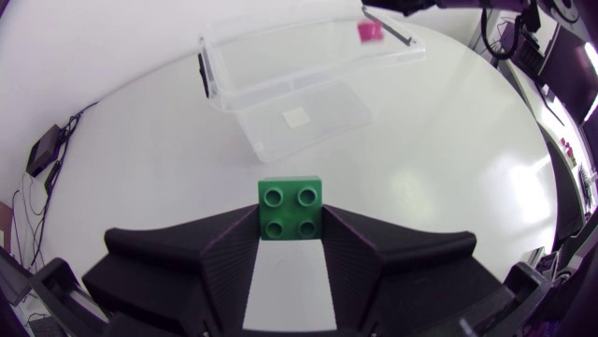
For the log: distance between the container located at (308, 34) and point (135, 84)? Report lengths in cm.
51.0 centimeters.
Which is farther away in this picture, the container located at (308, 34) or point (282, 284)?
The container located at (308, 34).
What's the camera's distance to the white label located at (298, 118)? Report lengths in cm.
38.1 centimeters.
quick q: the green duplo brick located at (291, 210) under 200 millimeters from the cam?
Yes.
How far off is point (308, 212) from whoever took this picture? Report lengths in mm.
97 millimeters.
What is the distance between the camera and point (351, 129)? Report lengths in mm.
366 millimeters.
